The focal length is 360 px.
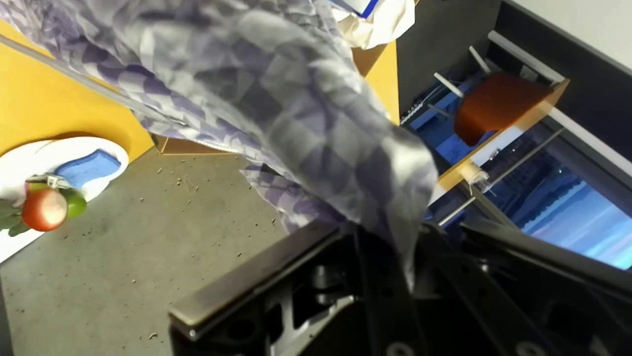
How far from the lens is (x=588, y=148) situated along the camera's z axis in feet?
9.856

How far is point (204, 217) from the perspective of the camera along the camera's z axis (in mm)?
768

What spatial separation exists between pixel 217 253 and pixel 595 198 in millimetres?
3485

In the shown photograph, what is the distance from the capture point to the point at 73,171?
763mm

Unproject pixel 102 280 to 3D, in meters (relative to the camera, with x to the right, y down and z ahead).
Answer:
(-0.454, 0.213, 0.767)

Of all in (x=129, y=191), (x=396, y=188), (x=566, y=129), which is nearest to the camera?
(x=396, y=188)

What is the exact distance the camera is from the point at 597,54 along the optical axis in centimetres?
238.3

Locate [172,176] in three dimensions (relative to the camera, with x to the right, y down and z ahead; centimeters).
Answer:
(-33.5, -0.7, 83.4)

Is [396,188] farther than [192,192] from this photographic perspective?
No

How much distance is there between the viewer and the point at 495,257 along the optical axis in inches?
4.52

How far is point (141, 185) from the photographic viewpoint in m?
0.844

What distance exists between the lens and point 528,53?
292.0 cm

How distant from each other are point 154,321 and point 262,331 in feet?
2.378

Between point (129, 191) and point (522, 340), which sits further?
point (129, 191)

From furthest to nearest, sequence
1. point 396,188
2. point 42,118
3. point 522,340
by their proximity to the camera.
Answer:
point 42,118, point 396,188, point 522,340

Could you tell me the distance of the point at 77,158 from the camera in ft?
2.502

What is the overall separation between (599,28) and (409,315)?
2933 millimetres

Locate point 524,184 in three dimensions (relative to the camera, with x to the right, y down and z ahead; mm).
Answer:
(1875, 49, 3283)

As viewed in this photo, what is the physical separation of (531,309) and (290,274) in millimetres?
72

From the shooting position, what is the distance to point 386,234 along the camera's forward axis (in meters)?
0.122

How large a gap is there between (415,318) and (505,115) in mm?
2896

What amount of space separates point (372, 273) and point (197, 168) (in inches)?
30.96

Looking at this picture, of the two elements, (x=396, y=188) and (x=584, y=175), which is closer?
(x=396, y=188)
